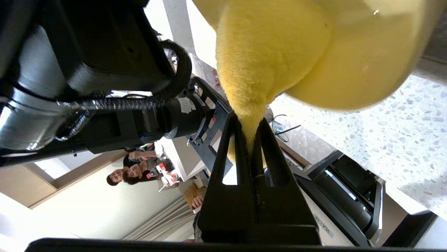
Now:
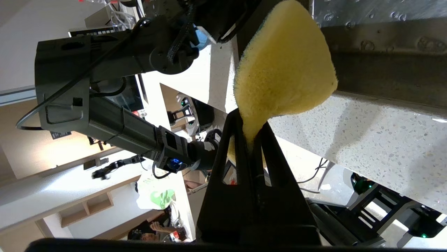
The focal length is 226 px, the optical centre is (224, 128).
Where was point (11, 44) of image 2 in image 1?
out of view
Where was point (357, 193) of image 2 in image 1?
hidden
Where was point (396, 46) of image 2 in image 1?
out of view
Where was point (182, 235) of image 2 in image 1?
[168, 167]
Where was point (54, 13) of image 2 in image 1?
out of view
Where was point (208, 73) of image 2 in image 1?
out of view
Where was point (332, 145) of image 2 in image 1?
[431, 182]
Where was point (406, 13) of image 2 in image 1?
out of view
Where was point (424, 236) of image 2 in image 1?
hidden
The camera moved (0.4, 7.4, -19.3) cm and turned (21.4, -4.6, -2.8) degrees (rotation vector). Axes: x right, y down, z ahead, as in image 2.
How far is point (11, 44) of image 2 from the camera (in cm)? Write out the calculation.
Same point in image 1: out of view, so can't triangulate
Depth: about 129.9 cm
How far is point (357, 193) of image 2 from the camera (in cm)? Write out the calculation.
Same point in image 1: hidden, so can't triangulate
Depth: about 100.8 cm
